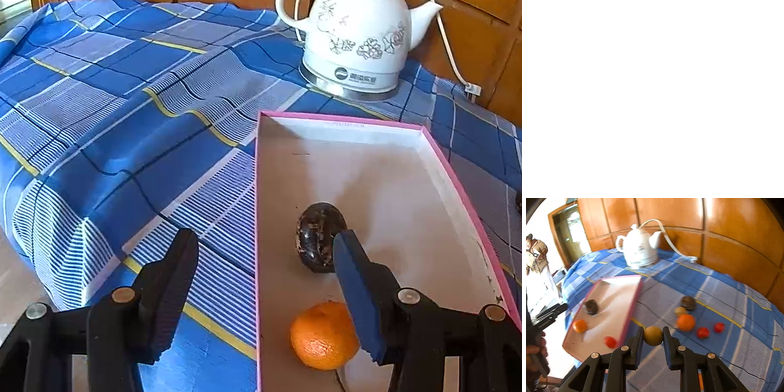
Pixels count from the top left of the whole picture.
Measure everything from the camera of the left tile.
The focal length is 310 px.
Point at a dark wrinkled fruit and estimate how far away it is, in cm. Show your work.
Pixel: (319, 239)
Opposite edges: (308, 269), (328, 202)
Apparent span = √((328 − 308)² + (269 − 202)²) = 70 px
Physical span ≈ 4.6 cm
Distance from the camera = focal length × physical span / apparent span = 310 × 4.6 / 70 = 20.4 cm
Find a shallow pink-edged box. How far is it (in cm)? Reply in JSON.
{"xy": [401, 197], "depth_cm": 26.5}
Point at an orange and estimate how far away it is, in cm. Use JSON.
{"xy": [323, 335], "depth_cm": 13.7}
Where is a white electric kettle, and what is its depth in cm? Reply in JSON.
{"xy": [358, 39], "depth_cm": 35.3}
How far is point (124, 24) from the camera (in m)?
0.571
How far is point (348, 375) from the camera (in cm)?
14.7
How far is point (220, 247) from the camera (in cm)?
21.4
